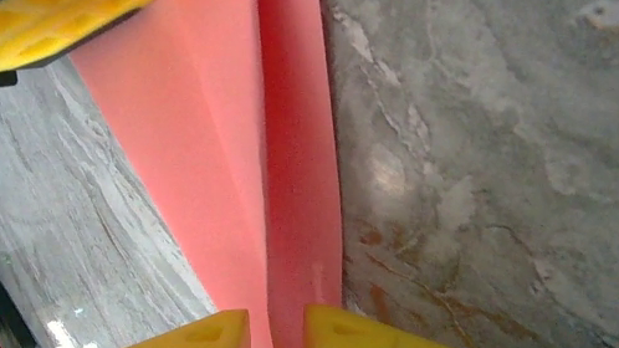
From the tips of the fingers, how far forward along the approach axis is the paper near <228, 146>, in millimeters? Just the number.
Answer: 34
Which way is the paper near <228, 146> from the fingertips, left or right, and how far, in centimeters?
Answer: left 1.1
